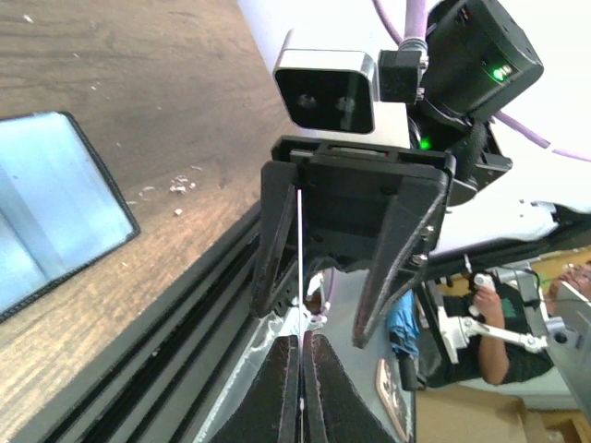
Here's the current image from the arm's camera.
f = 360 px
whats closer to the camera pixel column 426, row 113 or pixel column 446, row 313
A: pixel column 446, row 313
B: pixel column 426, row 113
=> B
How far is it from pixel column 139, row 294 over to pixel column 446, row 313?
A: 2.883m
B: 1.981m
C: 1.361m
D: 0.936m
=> C
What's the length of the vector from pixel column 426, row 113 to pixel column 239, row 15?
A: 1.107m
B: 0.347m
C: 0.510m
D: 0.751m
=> C
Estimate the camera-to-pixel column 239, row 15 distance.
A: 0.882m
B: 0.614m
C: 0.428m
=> B
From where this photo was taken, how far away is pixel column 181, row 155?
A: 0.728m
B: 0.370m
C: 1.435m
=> B
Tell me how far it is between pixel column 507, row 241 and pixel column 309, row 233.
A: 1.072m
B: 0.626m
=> B
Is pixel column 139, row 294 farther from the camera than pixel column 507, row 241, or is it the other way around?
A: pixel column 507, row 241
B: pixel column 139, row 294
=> A
